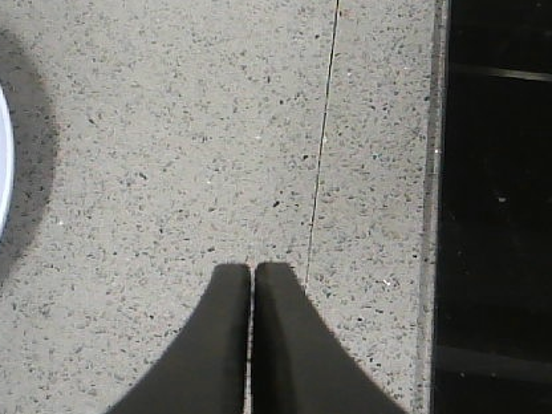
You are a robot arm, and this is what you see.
1. depth of the surface at <252, 259>
Answer in mm. Just the number.
320
2. Which object has the greater depth, the surface at <201, 280> or the surface at <272, 331>?
surface at <201, 280>
3. Of the surface at <260, 159> and the surface at <364, 386>, which has the smaller depth?
surface at <364, 386>
4. Work out how far the surface at <510, 141> is from the camera's viewpoint. Answer in mm. Just the number.
334
5. Is the separation between the surface at <446, 299> and the camera under 600 mm?
Yep.
